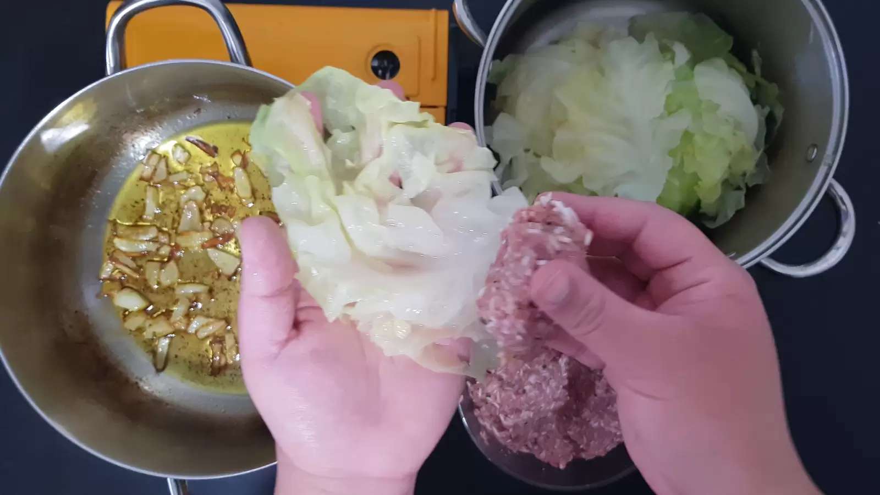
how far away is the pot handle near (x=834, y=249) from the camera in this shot 13.9 in
